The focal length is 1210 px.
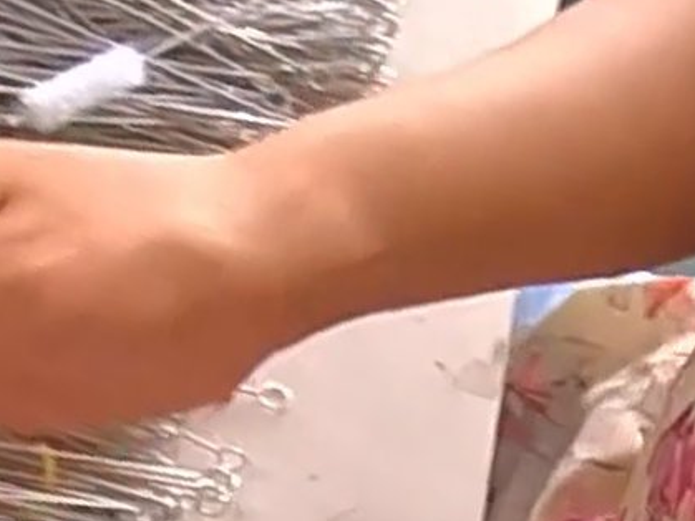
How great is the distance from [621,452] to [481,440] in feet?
0.223

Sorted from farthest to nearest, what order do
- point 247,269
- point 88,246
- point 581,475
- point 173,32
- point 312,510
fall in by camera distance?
point 173,32 → point 312,510 → point 581,475 → point 247,269 → point 88,246

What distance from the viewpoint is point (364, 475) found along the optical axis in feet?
1.351

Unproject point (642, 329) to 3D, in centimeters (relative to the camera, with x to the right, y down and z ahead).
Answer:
(10.5, 2.4, 43.7)

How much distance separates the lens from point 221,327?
0.239m

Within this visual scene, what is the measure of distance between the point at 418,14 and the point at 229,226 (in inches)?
11.31

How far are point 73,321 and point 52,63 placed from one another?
241mm

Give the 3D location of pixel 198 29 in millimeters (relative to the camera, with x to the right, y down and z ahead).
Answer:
(-56, -87, 450)

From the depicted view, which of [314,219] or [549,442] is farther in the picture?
[549,442]

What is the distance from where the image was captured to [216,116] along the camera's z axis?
0.438 m

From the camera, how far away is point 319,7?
0.481 meters

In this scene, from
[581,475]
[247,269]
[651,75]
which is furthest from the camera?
[581,475]

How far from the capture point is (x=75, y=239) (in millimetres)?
211

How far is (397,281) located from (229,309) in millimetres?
58

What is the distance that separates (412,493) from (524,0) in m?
0.223

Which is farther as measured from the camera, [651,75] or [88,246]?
[651,75]

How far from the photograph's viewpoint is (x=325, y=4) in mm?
484

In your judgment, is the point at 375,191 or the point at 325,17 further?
the point at 325,17

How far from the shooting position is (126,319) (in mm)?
218

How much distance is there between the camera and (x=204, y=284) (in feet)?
0.745

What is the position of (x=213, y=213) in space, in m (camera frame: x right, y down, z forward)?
(-0.026, -0.009, 0.232)

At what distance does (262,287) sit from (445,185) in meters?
0.058

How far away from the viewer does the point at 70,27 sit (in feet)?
1.415
